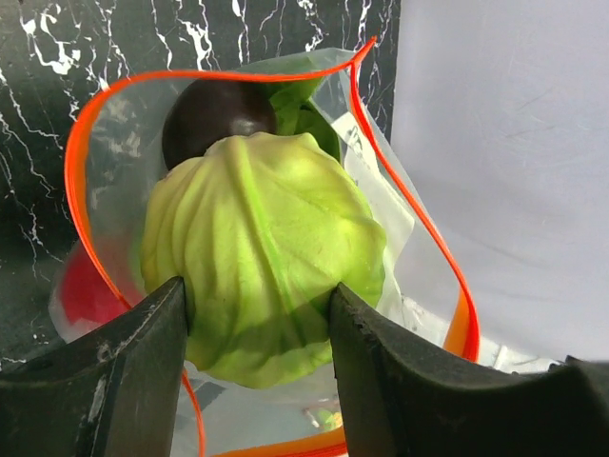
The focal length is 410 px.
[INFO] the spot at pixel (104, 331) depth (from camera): 3.5 inches
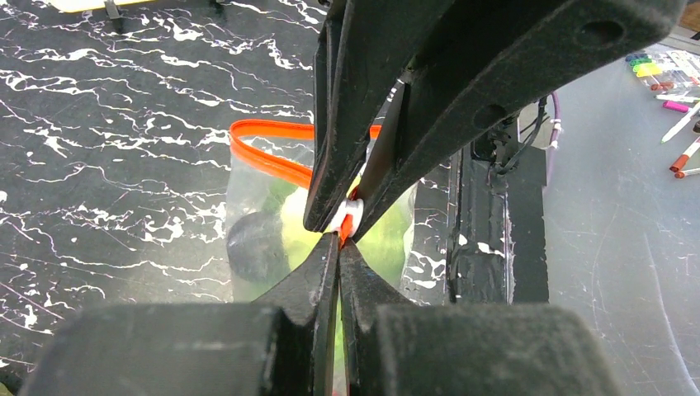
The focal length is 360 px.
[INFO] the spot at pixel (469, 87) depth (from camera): 3.6 inches
